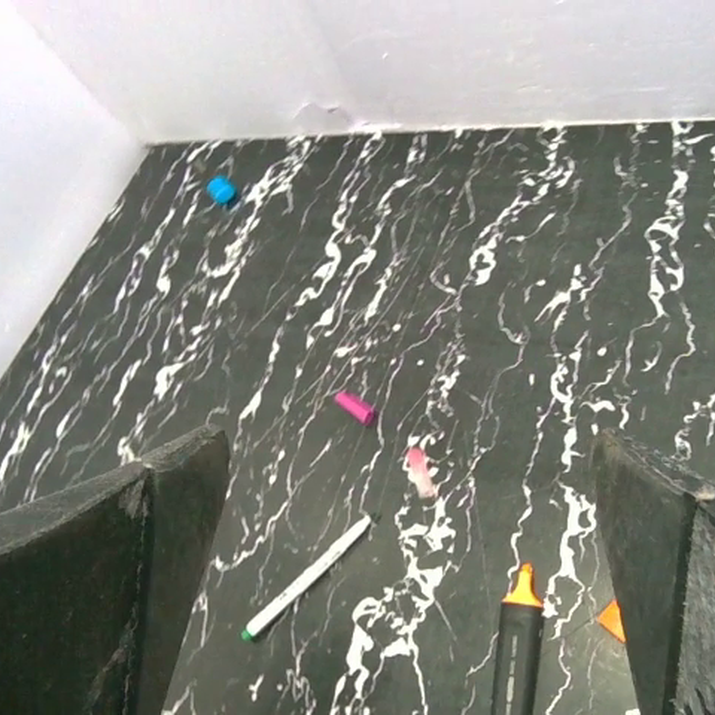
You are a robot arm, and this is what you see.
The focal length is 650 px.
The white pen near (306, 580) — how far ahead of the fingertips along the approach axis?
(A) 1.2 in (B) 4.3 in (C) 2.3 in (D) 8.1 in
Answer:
B
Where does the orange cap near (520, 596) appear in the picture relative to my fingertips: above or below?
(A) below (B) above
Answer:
A
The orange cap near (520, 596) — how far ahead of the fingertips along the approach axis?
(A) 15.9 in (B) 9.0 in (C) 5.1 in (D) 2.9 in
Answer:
D
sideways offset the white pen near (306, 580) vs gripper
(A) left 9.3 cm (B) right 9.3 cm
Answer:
A
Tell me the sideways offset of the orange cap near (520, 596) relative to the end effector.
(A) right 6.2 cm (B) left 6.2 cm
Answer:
A
